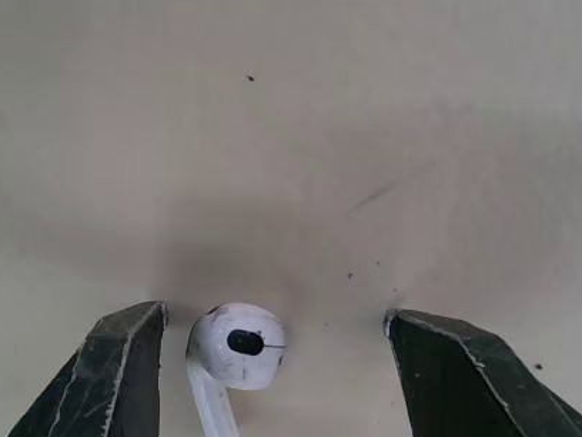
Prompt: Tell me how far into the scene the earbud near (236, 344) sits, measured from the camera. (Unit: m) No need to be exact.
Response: 0.10 meters.

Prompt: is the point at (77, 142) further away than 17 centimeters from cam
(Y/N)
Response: N.

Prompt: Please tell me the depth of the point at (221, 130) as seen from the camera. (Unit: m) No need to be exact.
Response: 0.09 meters.

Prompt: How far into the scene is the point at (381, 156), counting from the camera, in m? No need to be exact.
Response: 0.09 meters.

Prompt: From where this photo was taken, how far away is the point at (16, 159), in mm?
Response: 89 millimeters.

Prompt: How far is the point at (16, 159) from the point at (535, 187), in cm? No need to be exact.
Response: 9 centimeters.

